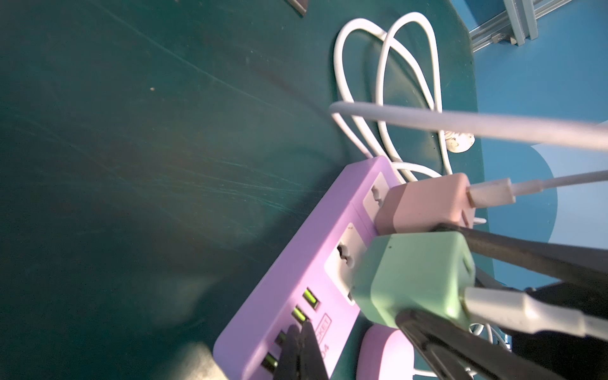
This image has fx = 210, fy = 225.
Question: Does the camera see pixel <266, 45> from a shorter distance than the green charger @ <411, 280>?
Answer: Nope

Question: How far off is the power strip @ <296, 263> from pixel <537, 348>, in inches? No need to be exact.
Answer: 5 inches

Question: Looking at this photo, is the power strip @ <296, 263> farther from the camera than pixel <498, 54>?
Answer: Nope

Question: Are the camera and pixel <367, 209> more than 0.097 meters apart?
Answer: Yep

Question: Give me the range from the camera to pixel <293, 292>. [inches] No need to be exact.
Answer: 4 inches

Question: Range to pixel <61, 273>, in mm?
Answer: 73 millimeters

